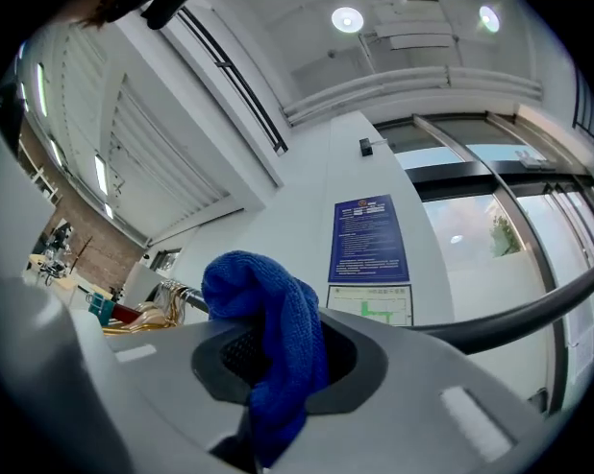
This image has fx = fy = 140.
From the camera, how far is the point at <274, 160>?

1.19 m.

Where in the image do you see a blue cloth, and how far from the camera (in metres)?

<272, 349>, 0.07 m

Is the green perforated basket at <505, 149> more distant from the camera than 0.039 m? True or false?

Green perforated basket not found.

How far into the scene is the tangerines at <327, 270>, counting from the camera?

Tangerines not visible.

